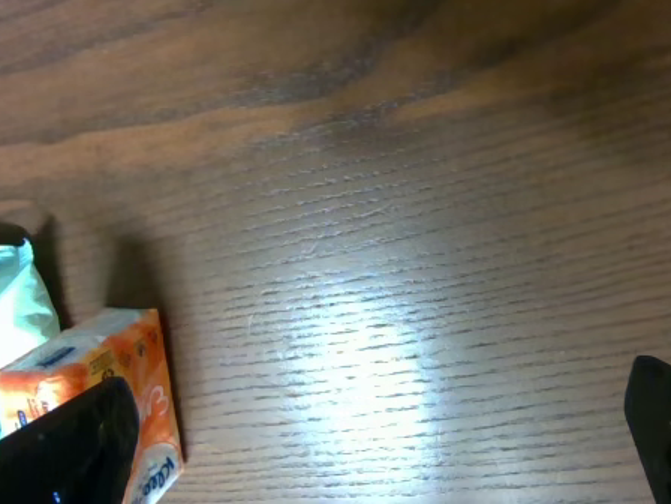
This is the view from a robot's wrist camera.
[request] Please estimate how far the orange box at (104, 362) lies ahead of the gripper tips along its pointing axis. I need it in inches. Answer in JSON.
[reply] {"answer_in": 1.9}
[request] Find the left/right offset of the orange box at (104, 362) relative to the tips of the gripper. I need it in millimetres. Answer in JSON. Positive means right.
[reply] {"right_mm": -83}
